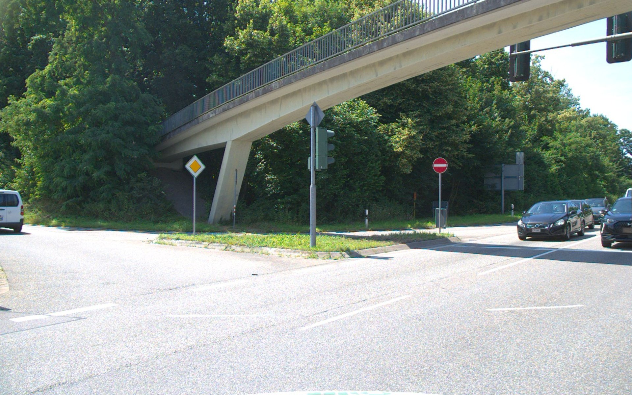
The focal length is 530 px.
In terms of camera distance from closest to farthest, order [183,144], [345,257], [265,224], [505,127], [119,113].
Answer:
[345,257] → [265,224] → [119,113] → [183,144] → [505,127]

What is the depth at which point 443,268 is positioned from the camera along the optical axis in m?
12.2

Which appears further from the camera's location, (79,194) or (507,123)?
(507,123)

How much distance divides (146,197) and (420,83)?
19.2 meters

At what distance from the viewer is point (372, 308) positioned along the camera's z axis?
7721 mm

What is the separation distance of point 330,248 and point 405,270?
345 centimetres

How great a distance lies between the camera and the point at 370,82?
19.2m

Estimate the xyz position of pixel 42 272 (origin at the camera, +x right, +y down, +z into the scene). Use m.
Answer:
(-6.21, 1.65, 11.86)

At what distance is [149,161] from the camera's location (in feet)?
120

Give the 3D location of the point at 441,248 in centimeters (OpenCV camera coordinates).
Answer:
(385, 165, 1699)

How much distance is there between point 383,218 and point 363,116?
6.06 metres

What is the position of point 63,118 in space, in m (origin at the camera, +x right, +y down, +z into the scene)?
(-15.25, -4.25, 31.44)

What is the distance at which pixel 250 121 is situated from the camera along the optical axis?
25.8 m

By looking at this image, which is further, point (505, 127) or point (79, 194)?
point (505, 127)

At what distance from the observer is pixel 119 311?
25.5 ft

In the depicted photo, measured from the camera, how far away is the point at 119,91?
31.4m

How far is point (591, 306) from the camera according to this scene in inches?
293

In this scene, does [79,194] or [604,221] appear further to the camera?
[79,194]

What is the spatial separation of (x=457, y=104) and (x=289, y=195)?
48.6 feet

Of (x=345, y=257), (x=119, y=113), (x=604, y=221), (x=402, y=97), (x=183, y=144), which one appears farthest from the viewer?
(x=402, y=97)

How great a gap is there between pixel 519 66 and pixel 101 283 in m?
14.0

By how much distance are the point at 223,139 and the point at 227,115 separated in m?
1.58

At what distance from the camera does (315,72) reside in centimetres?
1989
